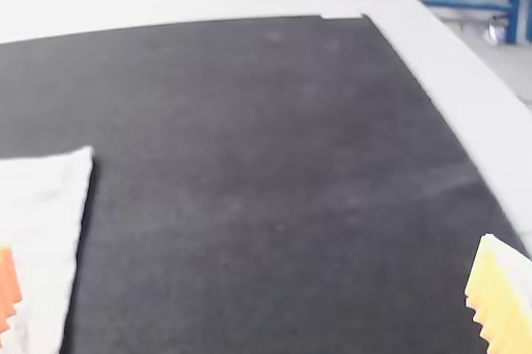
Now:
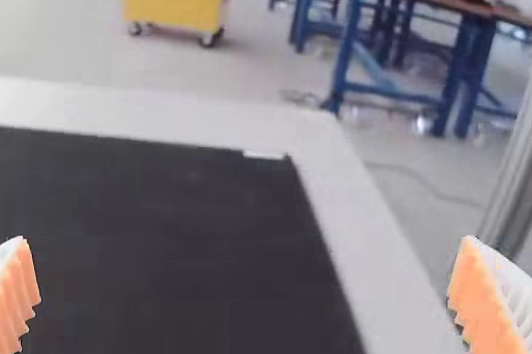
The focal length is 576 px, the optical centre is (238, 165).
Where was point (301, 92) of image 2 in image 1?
hidden
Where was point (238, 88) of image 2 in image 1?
hidden
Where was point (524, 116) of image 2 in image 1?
out of view
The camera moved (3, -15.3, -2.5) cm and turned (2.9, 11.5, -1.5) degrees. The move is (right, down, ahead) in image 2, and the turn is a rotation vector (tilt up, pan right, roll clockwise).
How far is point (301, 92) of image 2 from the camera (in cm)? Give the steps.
Same point in image 1: hidden, so can't triangulate
Estimated depth ≈ 325.9 cm
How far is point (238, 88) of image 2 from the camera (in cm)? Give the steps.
Same point in image 1: hidden, so can't triangulate
Estimated depth ≈ 318.7 cm
